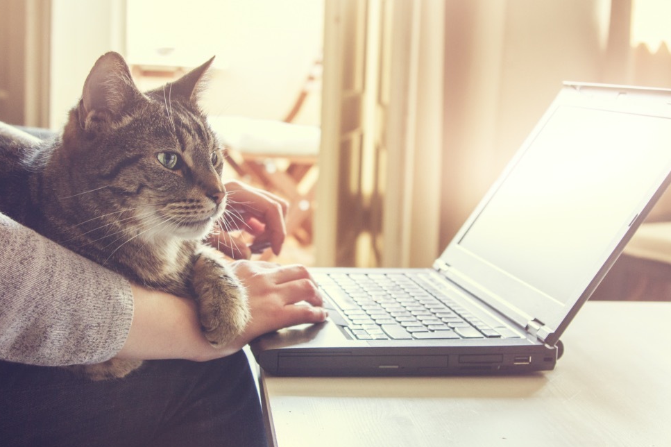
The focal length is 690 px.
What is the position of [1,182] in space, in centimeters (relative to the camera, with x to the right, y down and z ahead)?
(-40, -5, 83)

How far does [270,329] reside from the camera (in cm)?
75

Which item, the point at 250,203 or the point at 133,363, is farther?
the point at 250,203

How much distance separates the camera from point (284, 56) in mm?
3736

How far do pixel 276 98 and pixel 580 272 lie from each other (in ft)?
10.3

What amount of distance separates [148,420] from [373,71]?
5.21ft

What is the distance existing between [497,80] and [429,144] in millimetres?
248

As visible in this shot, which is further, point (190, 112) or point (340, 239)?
point (340, 239)

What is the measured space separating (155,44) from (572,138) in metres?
3.17

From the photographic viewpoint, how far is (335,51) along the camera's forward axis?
204 cm

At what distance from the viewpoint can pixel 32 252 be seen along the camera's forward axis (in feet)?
2.08

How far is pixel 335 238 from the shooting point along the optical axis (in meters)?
2.10

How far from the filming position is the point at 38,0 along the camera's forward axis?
94.6 inches

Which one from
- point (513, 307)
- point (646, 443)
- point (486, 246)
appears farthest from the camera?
point (486, 246)

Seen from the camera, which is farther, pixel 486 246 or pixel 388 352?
pixel 486 246

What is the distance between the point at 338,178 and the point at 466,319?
1.30 m

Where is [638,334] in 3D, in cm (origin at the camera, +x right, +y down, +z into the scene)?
(40, 15, 92)

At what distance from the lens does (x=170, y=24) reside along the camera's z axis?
3.75m

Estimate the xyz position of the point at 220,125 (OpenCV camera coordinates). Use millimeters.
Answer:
(-531, -449, 3193)

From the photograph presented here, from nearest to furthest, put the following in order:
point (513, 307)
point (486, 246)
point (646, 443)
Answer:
point (646, 443) < point (513, 307) < point (486, 246)

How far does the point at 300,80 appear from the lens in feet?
12.3

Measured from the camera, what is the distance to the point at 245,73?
12.3ft

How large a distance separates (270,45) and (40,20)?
1.54 metres
